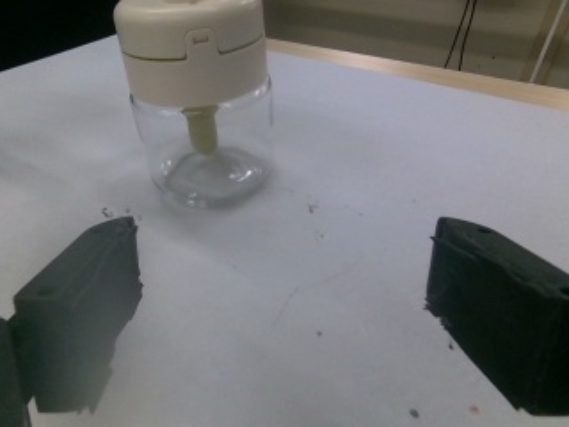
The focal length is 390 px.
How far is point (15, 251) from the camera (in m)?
0.23
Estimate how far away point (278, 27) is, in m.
1.59
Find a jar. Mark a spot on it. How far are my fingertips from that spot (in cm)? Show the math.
Where the fingertips would meet: pixel (278, 243), depth ≈ 11.2 cm
Jar: pixel (192, 40), depth ≈ 17.7 cm
Forward = object depth - fingertip depth = 17.7 - 11.2 = 6.5 cm
Right of the fingertips ≈ -3.4 cm
Down from the fingertips ≈ -8.9 cm
Straight-line distance = √(forward² + right² + down²) = √(6.5² + (-3.4)² + (-8.9)²) = 11.5 cm
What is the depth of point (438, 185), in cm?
24.6
